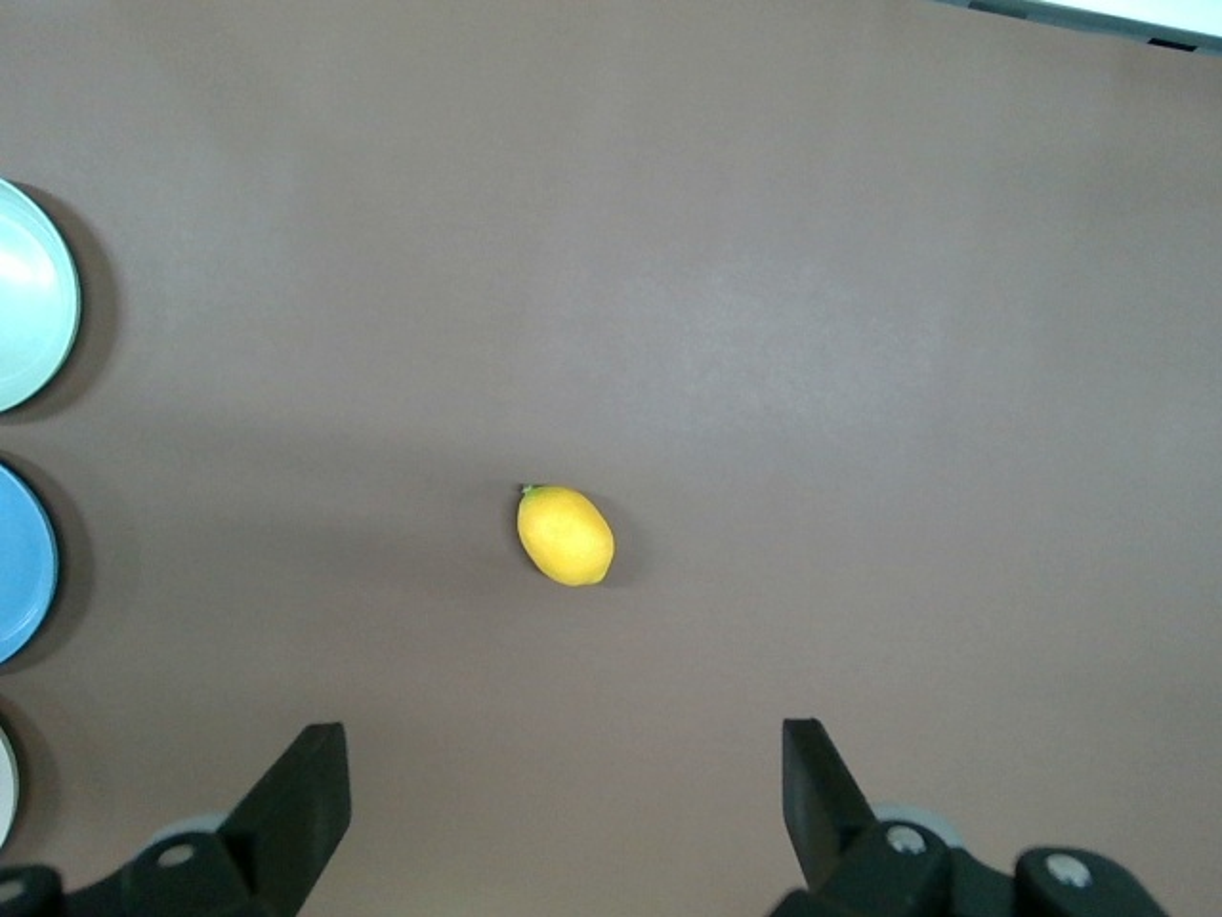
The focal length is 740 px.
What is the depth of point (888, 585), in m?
0.61
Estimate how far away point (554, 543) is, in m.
0.56
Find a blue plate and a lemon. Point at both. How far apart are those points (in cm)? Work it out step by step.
Blue plate: at (27, 535), depth ≈ 60.4 cm
Lemon: at (566, 535), depth ≈ 55.3 cm
Offset across the image ≈ 44.8 cm
Depth offset = 60.4 − 55.3 = 5.1 cm
Distance = √(offset across the image² + depth offset²) = √(44.8² + 5.1²) = 45.1 cm
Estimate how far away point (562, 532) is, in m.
0.55
